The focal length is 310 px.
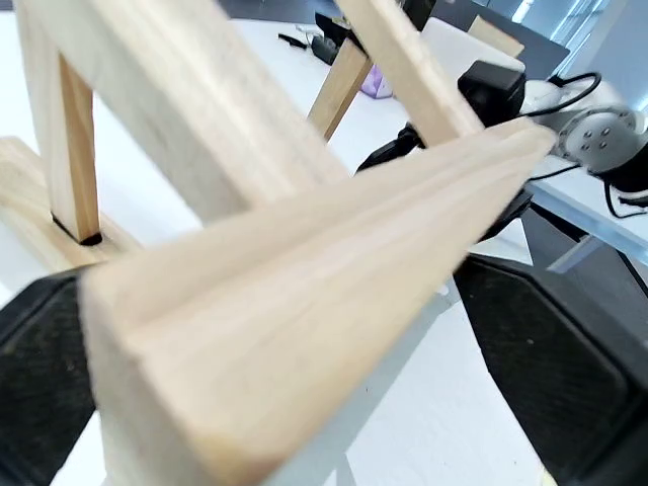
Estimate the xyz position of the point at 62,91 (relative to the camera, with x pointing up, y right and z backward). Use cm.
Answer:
(6.4, -10.1, -11.9)

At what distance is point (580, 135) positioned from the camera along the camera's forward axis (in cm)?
27.8

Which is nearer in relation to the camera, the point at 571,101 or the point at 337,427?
the point at 337,427

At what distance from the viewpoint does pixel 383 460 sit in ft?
0.539

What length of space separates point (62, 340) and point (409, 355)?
205 mm

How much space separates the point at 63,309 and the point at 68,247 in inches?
5.87

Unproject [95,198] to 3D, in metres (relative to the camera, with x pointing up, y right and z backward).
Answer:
(0.031, -0.124, -0.169)

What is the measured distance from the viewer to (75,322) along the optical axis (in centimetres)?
6.5

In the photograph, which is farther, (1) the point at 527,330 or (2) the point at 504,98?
(2) the point at 504,98

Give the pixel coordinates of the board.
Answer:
(305, 304)

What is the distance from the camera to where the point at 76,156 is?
5.65 inches

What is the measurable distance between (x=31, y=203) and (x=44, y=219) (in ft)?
0.055

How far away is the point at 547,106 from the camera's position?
27.7 cm

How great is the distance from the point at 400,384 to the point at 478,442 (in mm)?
57

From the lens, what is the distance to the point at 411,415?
0.618ft

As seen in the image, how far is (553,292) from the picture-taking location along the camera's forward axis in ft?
0.198

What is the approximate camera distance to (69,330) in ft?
0.207

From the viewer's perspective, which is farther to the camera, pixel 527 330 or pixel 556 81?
pixel 556 81
